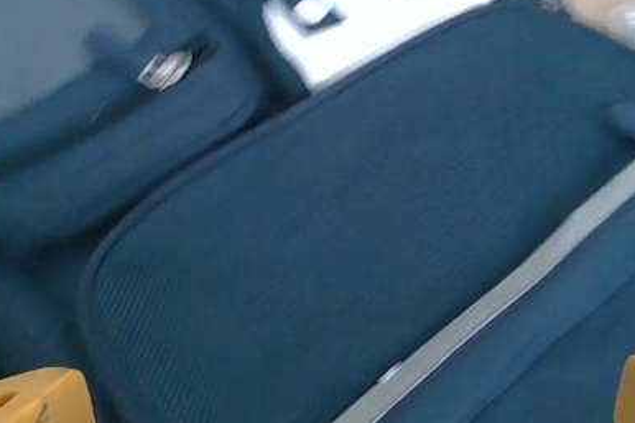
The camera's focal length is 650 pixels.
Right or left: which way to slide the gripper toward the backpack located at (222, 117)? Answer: Left, judging by the image.
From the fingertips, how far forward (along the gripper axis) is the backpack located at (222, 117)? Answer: Approx. 17.4cm.
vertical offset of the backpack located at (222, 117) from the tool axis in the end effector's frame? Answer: The gripper should go 2.9cm down.
